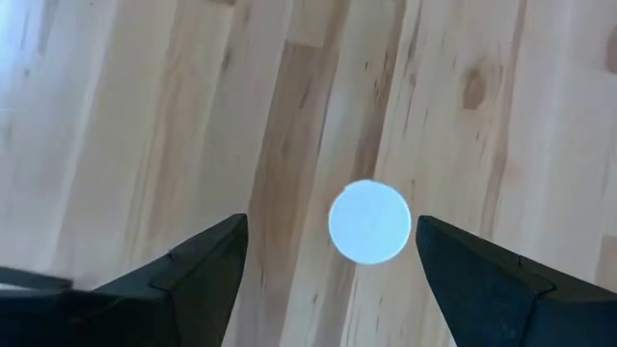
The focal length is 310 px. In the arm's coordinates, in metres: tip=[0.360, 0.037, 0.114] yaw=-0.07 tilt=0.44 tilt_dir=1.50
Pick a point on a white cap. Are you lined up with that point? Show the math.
White cap: pixel (369, 223)
Going straight down, the gripper lands at: (330, 221)
Error right in the image ≈ 0.021 m
Error up in the image ≈ -0.002 m
Image right, in the arm's axes = (cos(yaw), sin(yaw)) = (cos(-0.07), sin(-0.07)) = (0.998, -0.070)
Image up, in the arm's axes = (-sin(yaw), cos(yaw)) = (0.070, 0.998)
Move = error right × image right + error up × image up = 0.021 × (0.998, -0.070) + (-0.002) × (0.070, 0.998) = (0.021, -0.003) m
Target = tip + move = (0.360, 0.037) + (0.021, -0.003) = (0.381, 0.034) m
Distance to move = √(0.021² + (-0.003)²) = 0.021 m
Lined up (within 0.02 m)? 0.021 ≥ 0.02, so no
